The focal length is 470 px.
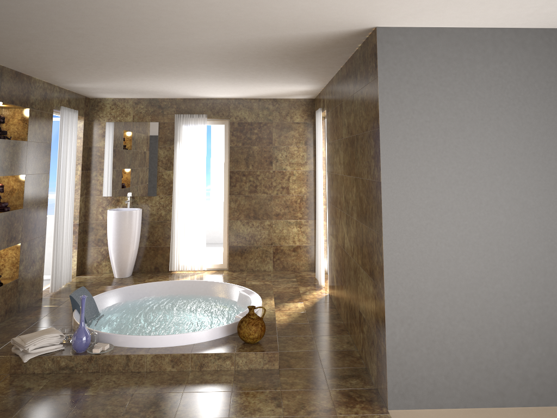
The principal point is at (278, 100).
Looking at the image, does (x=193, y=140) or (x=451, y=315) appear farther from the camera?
(x=193, y=140)

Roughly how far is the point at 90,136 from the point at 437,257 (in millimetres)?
5387

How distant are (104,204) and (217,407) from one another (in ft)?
14.2

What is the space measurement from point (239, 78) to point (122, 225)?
8.92ft

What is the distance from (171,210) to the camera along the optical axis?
22.3 ft

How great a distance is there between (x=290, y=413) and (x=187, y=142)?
4.44 m

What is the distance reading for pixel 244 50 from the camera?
3.99 meters

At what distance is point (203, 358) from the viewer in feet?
11.7

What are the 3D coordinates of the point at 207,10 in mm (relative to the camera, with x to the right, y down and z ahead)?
(-442, -564, 2925)

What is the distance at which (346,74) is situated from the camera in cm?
444

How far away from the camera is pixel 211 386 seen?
3301 mm

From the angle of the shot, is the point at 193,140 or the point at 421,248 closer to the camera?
the point at 421,248

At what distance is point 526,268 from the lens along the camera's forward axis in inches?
123

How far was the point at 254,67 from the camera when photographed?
471 centimetres

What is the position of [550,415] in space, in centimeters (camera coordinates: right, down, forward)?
(169, 195, 291)

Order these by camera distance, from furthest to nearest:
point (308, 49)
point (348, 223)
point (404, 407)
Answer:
point (348, 223) → point (308, 49) → point (404, 407)

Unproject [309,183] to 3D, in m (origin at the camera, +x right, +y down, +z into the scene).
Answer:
(0.45, 1.22, 6.92)

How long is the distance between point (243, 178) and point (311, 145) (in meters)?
1.11

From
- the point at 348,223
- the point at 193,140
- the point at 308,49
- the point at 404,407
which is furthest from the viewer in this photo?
the point at 193,140

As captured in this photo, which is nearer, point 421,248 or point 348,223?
point 421,248

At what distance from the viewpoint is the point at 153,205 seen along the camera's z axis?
22.3 ft

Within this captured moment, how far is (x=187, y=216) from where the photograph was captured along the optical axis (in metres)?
6.76

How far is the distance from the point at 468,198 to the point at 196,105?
462cm
